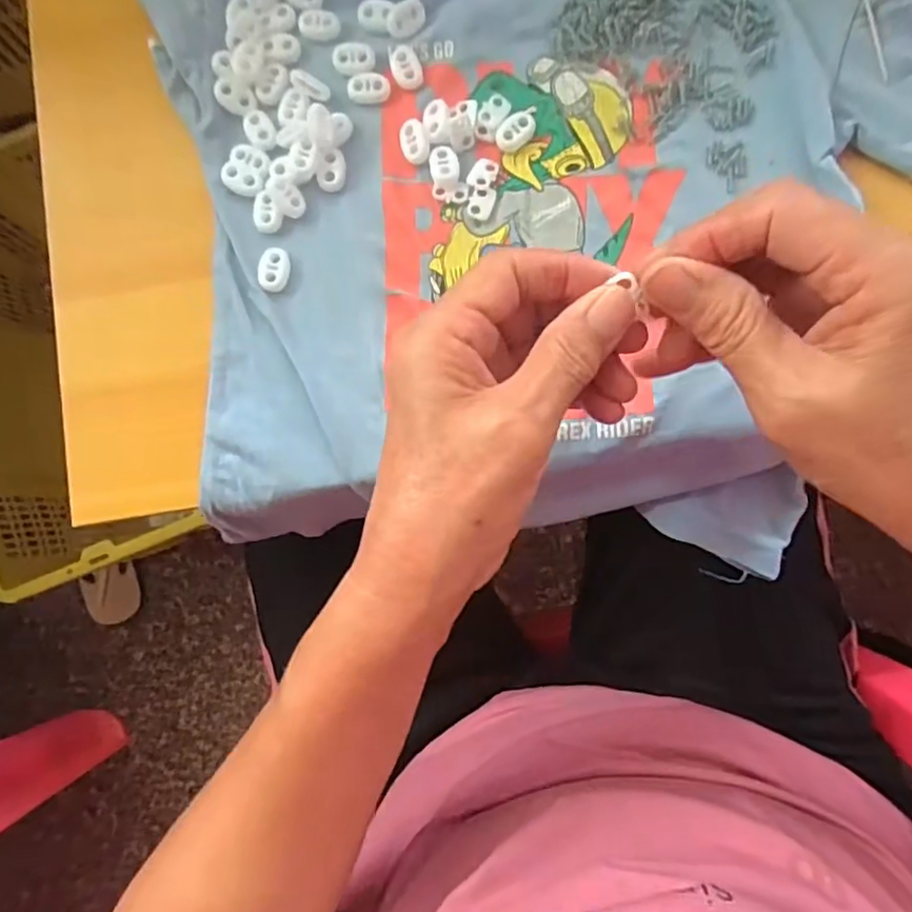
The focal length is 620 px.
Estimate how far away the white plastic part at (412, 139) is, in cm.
32.0
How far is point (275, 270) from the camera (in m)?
0.317
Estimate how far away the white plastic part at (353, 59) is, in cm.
32.7
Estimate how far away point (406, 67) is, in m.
0.323
